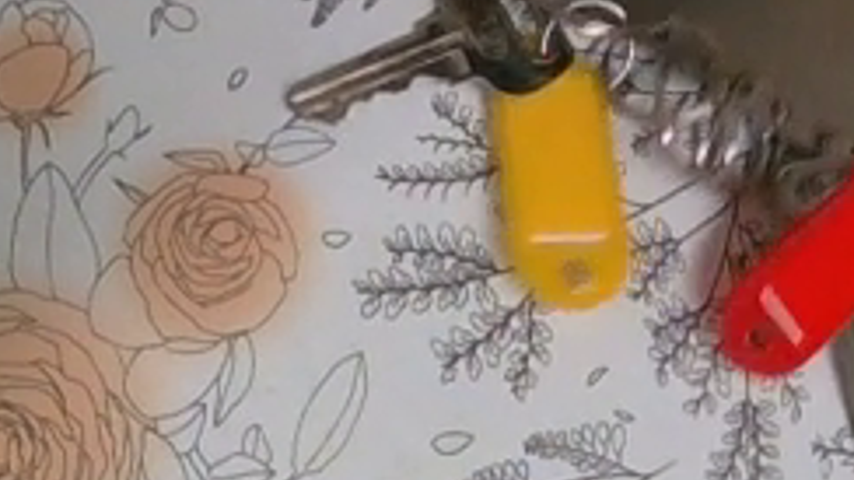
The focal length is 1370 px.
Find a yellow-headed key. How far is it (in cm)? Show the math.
Pixel: (561, 204)
Edges: (543, 90), (576, 305)
Apparent span = sqrt((576 - 543)^2 + (305 - 90)^2) = 218 px
Real span ≈ 3.7 cm
Depth = focal length * real span / apparent span = 1370 * 3.7 / 218 = 23.3 cm
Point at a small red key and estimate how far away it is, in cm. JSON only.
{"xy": [848, 247], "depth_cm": 23.9}
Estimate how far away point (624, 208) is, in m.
0.24
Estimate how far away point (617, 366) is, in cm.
23.2
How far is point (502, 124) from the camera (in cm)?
23.3
